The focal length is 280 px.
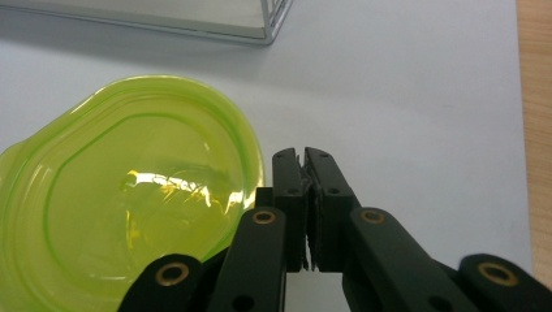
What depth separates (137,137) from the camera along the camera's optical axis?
18.2 cm

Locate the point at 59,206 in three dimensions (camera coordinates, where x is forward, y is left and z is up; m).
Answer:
(0.167, 0.129, -0.030)

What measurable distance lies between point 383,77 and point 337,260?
15.8 cm

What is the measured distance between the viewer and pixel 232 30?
22.0 cm

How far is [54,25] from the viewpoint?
0.27 meters

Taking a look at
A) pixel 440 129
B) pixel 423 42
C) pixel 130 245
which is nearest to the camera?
pixel 130 245

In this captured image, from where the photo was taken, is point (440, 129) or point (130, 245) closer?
point (130, 245)

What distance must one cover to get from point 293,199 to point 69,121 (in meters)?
0.18

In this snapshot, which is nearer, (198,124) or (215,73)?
(198,124)

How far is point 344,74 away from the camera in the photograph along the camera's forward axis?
202 mm

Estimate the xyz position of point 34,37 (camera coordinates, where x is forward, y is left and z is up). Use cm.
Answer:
(26.0, 22.3, 11.0)

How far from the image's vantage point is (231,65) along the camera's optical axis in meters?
0.22

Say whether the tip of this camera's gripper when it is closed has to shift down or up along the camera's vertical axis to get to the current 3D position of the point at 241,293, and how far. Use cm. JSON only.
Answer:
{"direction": "down", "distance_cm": 1.8}

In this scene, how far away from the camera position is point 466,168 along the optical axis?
163 millimetres

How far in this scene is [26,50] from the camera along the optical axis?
0.25 metres

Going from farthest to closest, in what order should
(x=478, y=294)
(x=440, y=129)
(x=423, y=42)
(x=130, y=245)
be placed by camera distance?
1. (x=423, y=42)
2. (x=440, y=129)
3. (x=130, y=245)
4. (x=478, y=294)

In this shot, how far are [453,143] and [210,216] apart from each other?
0.15 metres

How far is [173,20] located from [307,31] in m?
0.11

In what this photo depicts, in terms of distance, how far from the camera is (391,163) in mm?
169

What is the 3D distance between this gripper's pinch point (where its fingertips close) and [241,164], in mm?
60

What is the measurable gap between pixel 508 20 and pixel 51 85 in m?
0.36

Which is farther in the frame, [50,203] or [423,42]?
[423,42]

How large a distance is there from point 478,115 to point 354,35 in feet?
0.34

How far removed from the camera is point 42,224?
0.530 feet

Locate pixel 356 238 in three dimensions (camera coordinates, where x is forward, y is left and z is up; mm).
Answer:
(67, -19, -20)

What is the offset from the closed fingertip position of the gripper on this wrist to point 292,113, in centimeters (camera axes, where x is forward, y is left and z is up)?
(8.0, -0.3, 3.5)

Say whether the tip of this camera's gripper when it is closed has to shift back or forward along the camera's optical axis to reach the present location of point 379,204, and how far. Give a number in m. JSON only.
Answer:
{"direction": "forward", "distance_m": 0.046}
